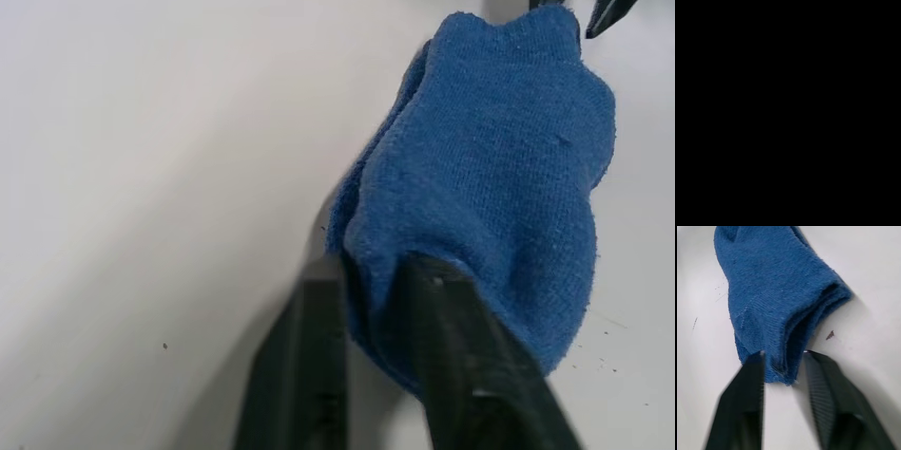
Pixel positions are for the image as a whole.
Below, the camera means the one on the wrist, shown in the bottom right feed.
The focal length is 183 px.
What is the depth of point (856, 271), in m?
0.113
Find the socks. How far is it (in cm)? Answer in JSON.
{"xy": [770, 292], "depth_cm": 11.8}
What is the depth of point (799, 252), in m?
0.122
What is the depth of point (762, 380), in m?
0.075
